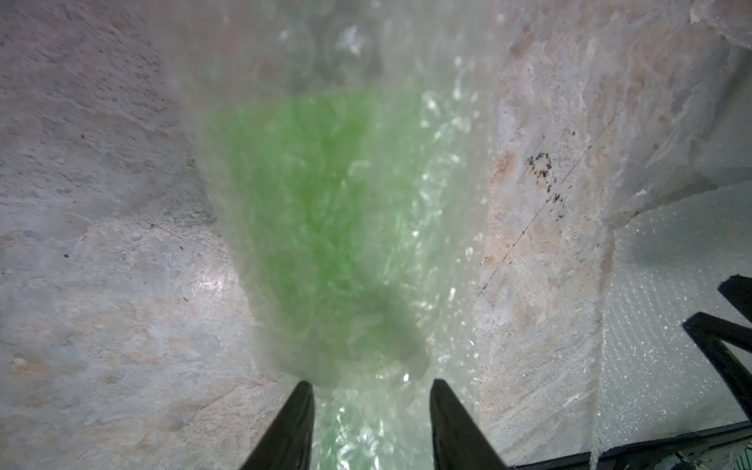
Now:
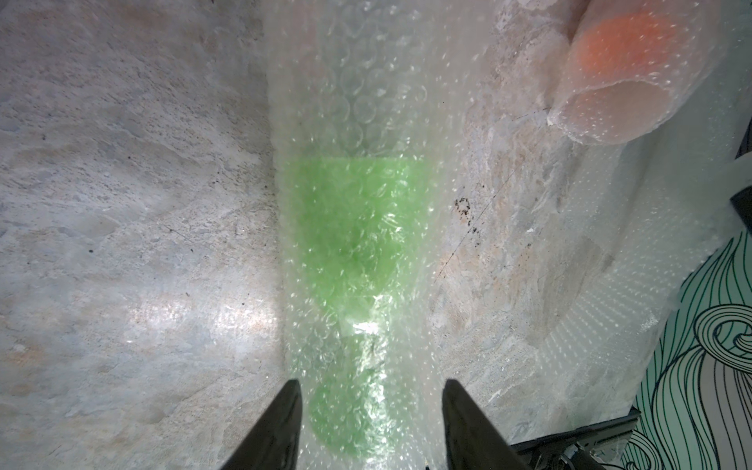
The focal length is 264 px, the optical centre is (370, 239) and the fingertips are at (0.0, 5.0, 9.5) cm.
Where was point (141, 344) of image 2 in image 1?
[144, 354]
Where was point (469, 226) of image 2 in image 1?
[549, 193]
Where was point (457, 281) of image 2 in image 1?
[528, 267]
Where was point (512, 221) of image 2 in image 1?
[614, 181]
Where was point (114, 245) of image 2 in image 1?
[90, 247]
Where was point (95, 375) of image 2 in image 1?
[104, 386]
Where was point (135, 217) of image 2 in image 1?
[107, 212]
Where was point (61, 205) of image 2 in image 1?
[19, 203]
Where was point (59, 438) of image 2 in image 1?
[83, 444]
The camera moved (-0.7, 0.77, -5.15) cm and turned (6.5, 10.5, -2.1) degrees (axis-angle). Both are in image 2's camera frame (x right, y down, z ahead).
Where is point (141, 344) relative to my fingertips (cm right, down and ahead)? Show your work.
In image 1: (144, 354)
Lens distortion: small
With the camera's turn undone = (144, 354) rotated by (-6.5, -10.5, 2.1) degrees = (16, 410)
Parallax in x = 16 − 141 = -125 px
Pixels from centre = 16 − 370 = -354 px
Depth = (focal length × move right − pixels from centre × move ahead) ÷ parallax = (264 × (-0.7) − (-354) × (-5.15)) ÷ (-125) = (-184.8 − 1823.1) ÷ (-125) = -2007.9 ÷ (-125) = 16.1 cm
Right of the camera ≈ -14.1 cm
Down from the camera ≈ 6.0 cm
From the fingertips = (right, down, depth) − fingertips = (-14.1, 6.0, 16.1) − (0.0, 5.0, 9.5) = (-14.1, 1.0, 6.6) cm
Would the fingertips close on that exact spot? no
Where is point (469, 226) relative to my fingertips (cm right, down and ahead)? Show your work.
In image 1: (549, 193)
Lens distortion: small
With the camera's turn undone = (549, 193) rotated by (-6.5, -10.5, 2.1) degrees = (485, 231)
Parallax in x = 485 − 469 = 16 px
Pixels from centre = 485 − 370 = 115 px
Depth = (focal length × move right − pixels from centre × move ahead) ÷ parallax = (264 × (-0.7) − 115 × (-5.15)) ÷ 16 = (-184.8 − (-592.25)) ÷ 16 = 407.45 ÷ 16 = 25.5 cm
Right of the camera ≈ 9.5 cm
Down from the camera ≈ -1.1 cm
From the fingertips = (right, down, depth) − fingertips = (9.5, -1.1, 25.5) − (0.0, 5.0, 9.5) = (9.5, -6.1, 16.0) cm
Would the fingertips close on that exact spot? no
